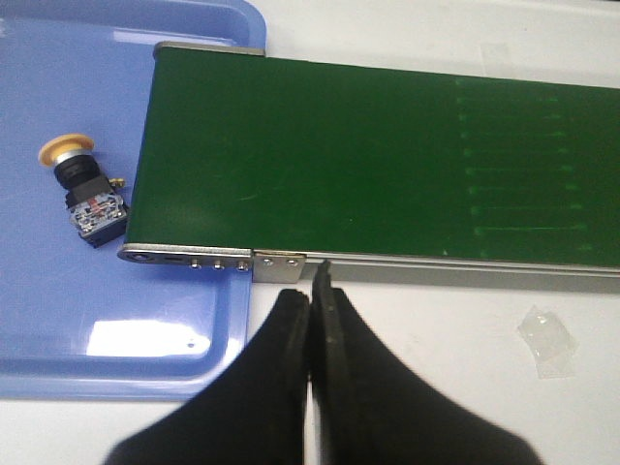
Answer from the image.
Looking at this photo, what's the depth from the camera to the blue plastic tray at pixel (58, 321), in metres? 0.324
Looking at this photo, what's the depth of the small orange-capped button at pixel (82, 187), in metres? 0.331
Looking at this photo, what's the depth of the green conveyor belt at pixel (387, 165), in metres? 0.327
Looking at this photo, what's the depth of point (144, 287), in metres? 0.339
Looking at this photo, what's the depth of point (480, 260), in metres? 0.309
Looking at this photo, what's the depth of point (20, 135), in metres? 0.376
